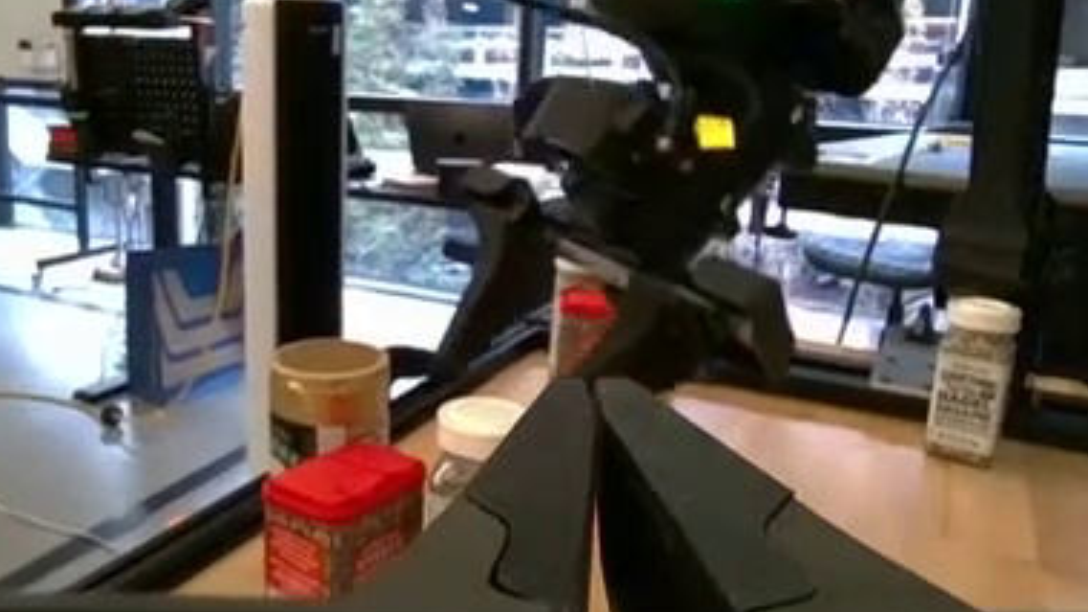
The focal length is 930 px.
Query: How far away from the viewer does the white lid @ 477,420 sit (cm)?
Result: About 39.6 cm.
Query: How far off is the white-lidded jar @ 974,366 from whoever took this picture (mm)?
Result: About 621 mm.
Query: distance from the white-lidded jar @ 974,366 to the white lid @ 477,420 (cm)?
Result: About 40.3 cm.
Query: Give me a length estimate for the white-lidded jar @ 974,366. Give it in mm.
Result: About 107 mm.
